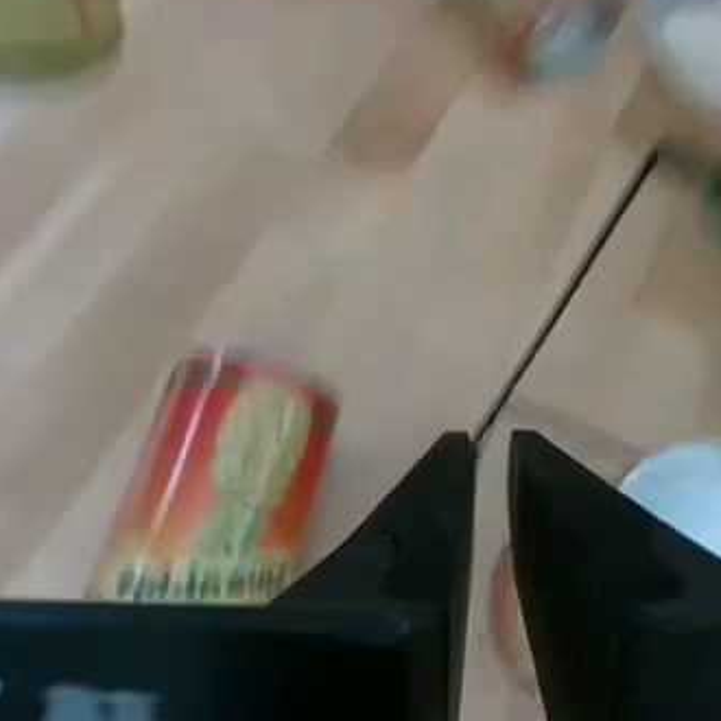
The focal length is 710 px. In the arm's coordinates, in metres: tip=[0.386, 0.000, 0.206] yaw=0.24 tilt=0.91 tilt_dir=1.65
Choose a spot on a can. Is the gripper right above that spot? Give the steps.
Can: at (221, 494)
Where the gripper would land: (342, 642)
Error right in the image ≈ -0.049 m
Error up in the image ≈ 0.036 m
Image right, in the arm's axes = (cos(yaw), sin(yaw)) = (cos(0.24), sin(0.24)) = (0.971, 0.238)
Image up, in the arm's axes = (-sin(yaw), cos(yaw)) = (-0.238, 0.971)
Move = error right × image right + error up × image up = -0.049 × (0.971, 0.238) + 0.036 × (-0.238, 0.971) = (-0.056, 0.023) m
Target = tip + move = (0.386, 0.000) + (-0.056, 0.023) = (0.330, 0.023) m
Length of the move = √((-0.056)² + 0.023²) = 0.061 m
Lined up (within 0.02 m)? 0.061 ≥ 0.02, so no
